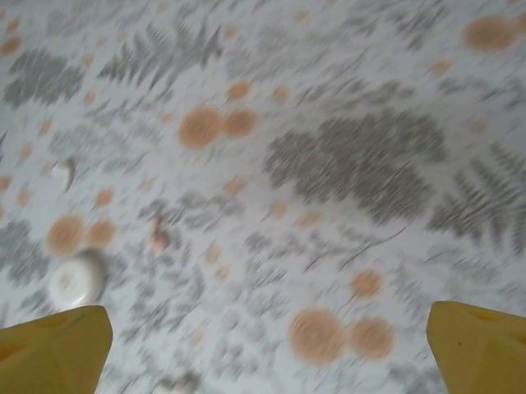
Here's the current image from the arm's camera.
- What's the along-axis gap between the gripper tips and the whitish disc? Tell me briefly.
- About 0.158 m.
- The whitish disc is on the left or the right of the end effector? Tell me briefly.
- Pretty sure it's left.
